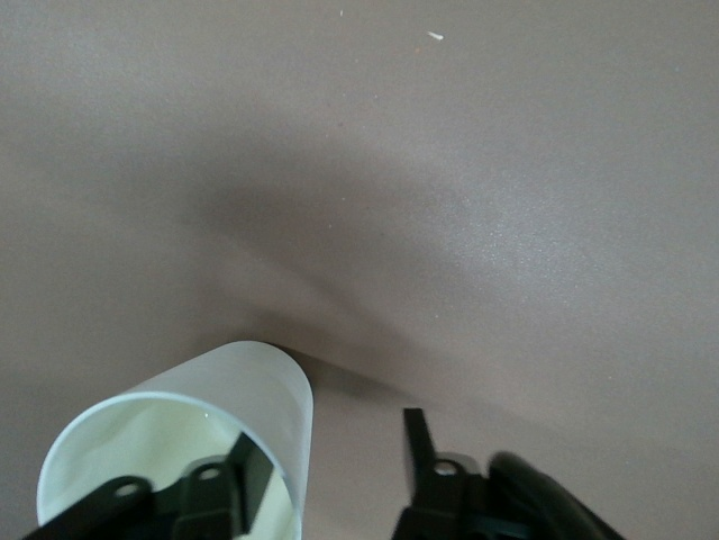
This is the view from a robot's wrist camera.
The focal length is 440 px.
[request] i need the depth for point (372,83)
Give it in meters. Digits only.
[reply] 0.177
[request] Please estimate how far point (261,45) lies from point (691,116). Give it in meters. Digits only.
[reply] 0.175
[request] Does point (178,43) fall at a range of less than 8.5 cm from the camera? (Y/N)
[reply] N
